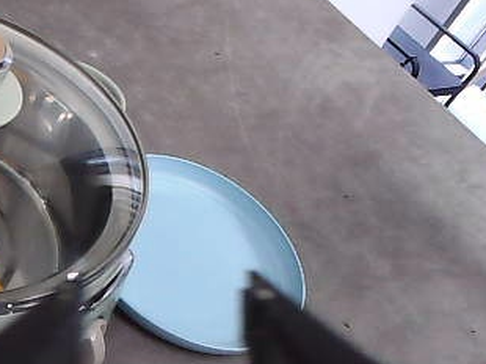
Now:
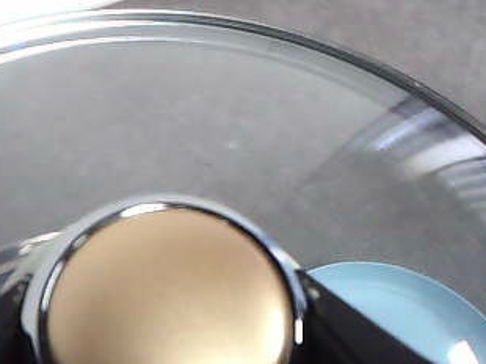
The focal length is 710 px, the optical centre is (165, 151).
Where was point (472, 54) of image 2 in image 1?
[303, 62]
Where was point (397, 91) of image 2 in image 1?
moved
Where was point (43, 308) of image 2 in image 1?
moved
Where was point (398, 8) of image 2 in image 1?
[252, 12]
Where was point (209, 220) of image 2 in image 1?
moved
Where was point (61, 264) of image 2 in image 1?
moved
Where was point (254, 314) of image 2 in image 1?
moved
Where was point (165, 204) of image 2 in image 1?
moved
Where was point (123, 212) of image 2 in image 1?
moved
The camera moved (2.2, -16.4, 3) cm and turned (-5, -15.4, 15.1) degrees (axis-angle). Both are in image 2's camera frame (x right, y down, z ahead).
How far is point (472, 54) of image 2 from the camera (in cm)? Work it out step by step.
In image 1: (303, 62)
Lens distortion: small
Without the rotation = (303, 62) rotated by (5, 15.4, -15.1) degrees = (478, -76)
Shift in y = -76 − 54 = -130 px
Pixels from centre = -76 − 151 = -227 px
Depth = (focal length × move down − pixels from centre × move ahead) ÷ shift = (710 × (-16.4) − (-227) × 3) ÷ (-130) = (-11644 − (-681)) ÷ (-130) = -10963 ÷ (-130) = 84.3 cm
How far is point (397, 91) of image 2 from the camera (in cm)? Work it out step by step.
In image 1: it moved, so can't triangulate
Depth by eye ≈ 19.3 cm
